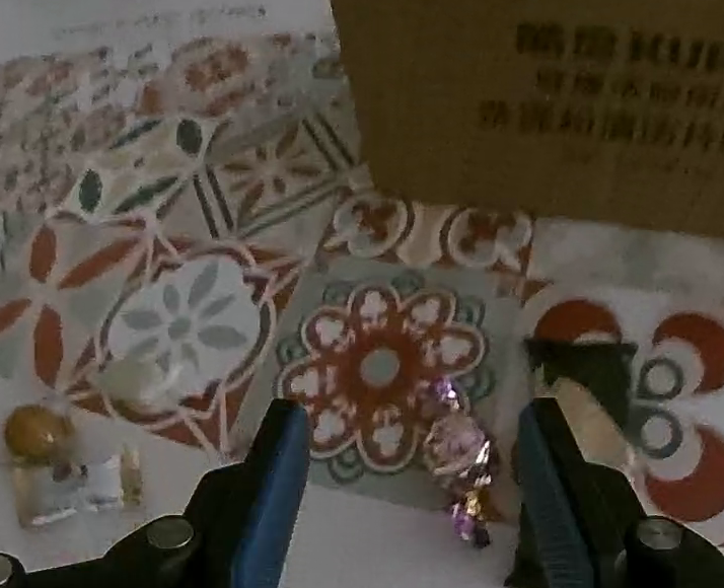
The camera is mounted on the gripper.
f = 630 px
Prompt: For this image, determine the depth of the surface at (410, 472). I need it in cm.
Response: Approximately 19.8 centimetres

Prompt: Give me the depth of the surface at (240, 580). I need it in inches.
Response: Approximately 2.8 inches

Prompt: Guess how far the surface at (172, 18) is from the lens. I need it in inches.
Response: Approximately 18.6 inches

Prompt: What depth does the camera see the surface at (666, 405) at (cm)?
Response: Approximately 19.1 centimetres

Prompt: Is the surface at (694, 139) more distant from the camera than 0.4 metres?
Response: No

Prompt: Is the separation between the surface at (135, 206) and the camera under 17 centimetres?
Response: No

